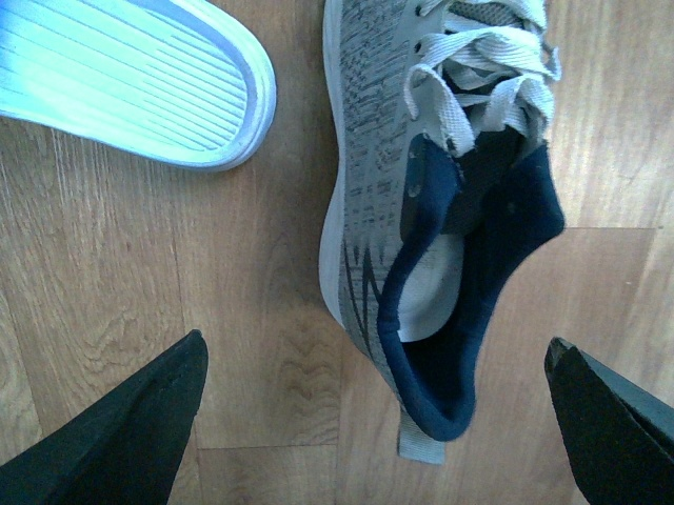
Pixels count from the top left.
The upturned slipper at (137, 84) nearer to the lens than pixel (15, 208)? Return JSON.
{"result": true}

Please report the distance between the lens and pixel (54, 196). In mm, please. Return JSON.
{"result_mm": 248}

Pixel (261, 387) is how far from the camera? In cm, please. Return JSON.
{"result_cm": 30.5}

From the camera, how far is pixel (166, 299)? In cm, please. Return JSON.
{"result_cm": 27.5}

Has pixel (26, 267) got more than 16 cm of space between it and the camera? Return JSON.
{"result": true}

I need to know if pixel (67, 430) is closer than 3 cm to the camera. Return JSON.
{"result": false}

